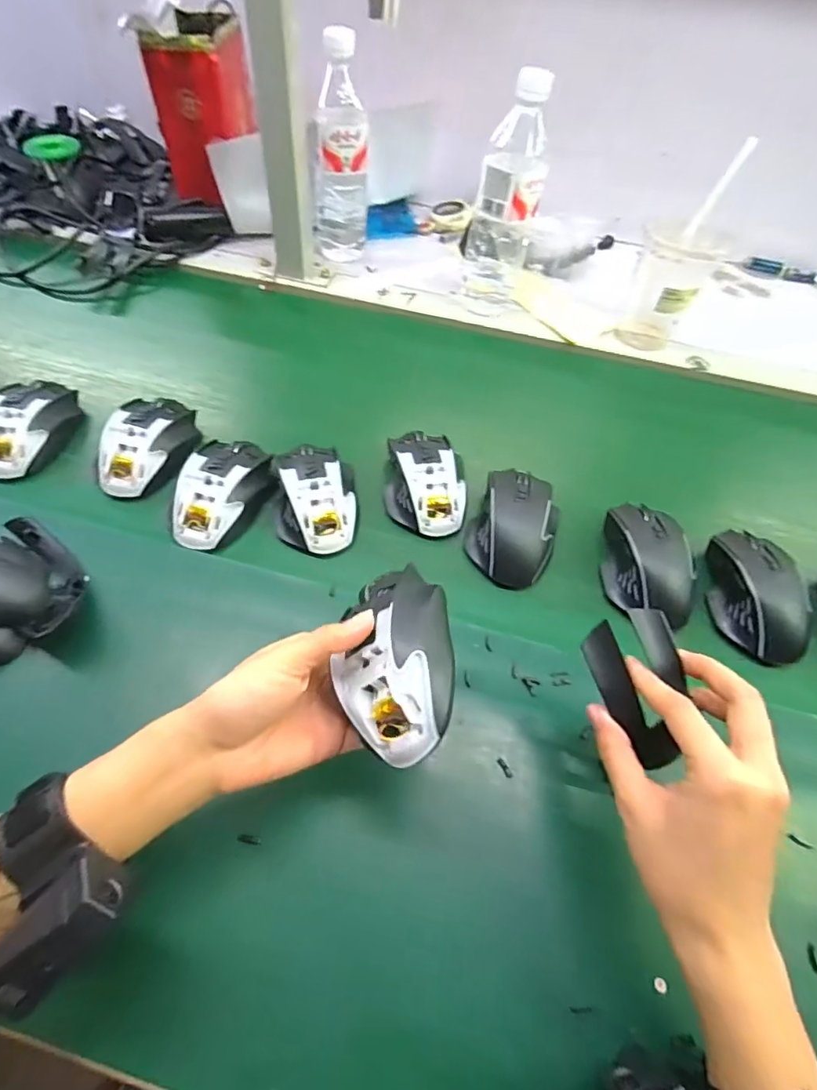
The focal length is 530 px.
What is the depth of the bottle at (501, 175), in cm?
59.1
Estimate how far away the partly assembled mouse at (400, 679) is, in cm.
29.9
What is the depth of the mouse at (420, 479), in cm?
48.9
